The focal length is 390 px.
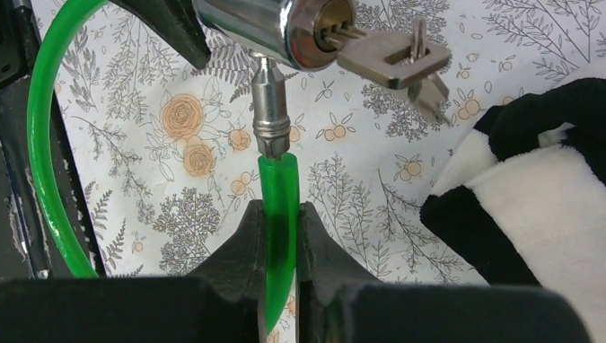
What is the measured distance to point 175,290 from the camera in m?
0.033

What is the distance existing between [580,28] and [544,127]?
102mm

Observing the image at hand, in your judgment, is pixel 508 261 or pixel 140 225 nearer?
pixel 508 261

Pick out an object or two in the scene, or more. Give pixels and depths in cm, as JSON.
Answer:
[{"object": "cylinder", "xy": [261, 1], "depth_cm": 7.9}]

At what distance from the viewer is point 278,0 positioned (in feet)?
0.251

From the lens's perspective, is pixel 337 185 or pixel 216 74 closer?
pixel 337 185

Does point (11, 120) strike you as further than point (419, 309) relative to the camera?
Yes

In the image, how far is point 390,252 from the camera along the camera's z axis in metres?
0.284

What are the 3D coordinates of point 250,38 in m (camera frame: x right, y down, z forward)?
(-0.012, -0.030, 0.086)

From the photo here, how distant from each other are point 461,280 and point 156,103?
10.98 inches

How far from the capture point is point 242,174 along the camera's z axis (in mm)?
311

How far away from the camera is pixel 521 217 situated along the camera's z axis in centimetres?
22.7

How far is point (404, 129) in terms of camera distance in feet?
0.947

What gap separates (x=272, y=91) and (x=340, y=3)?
0.103 feet

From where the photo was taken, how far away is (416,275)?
279 millimetres

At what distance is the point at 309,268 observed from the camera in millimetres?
85

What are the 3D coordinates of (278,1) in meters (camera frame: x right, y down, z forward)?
(-0.005, -0.034, 0.076)

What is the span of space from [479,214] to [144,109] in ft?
0.907
